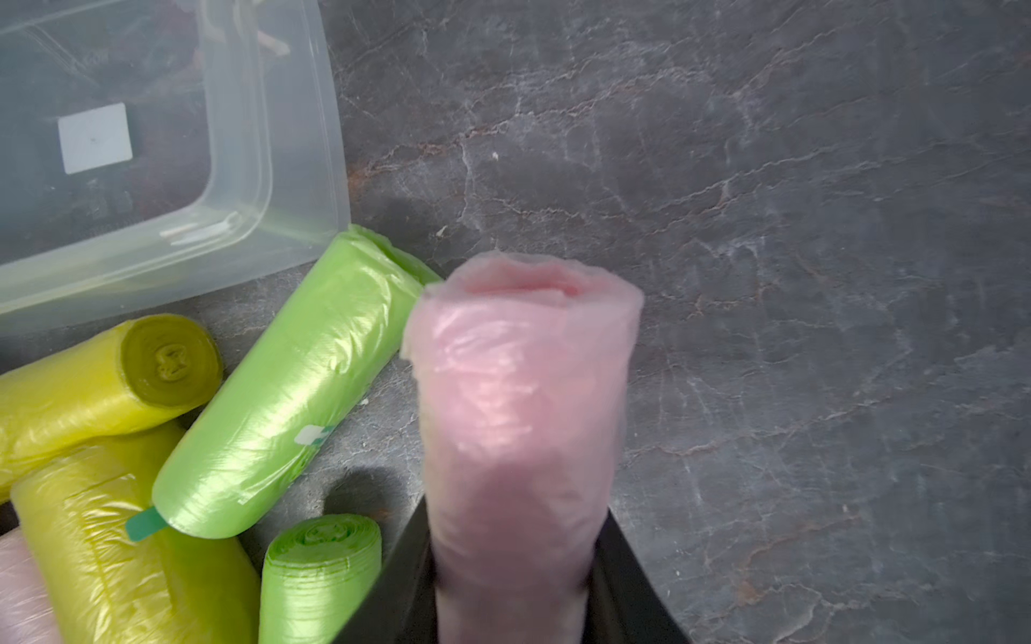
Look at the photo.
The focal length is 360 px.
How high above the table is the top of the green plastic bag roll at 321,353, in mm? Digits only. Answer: 46
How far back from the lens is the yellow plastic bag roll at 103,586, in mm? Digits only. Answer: 147
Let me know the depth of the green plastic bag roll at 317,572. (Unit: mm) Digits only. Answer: 154
